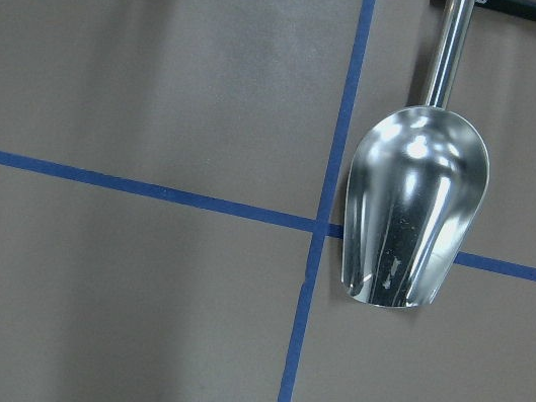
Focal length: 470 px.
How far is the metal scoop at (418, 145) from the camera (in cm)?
32.1
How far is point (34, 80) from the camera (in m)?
0.357
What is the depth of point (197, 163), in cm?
35.9
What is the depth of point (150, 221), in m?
0.356
